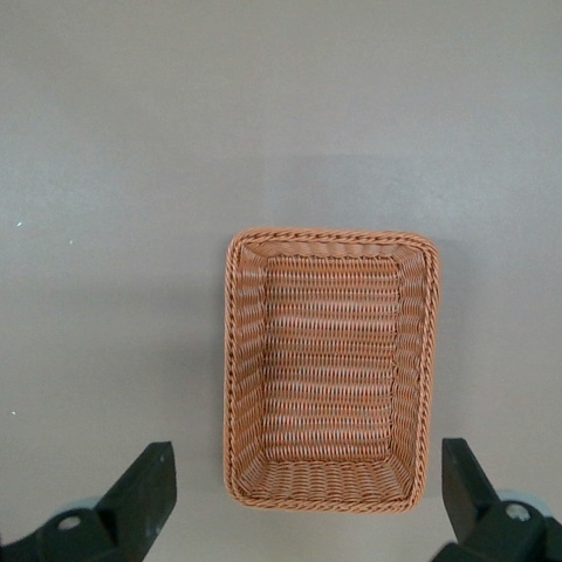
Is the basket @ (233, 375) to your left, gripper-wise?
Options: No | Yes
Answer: Yes
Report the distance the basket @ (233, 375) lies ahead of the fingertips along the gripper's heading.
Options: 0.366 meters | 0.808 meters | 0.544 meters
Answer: 0.366 meters
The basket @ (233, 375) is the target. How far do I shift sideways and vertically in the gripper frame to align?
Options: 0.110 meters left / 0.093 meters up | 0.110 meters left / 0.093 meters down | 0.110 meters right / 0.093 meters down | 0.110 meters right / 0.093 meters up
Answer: 0.110 meters left / 0.093 meters down
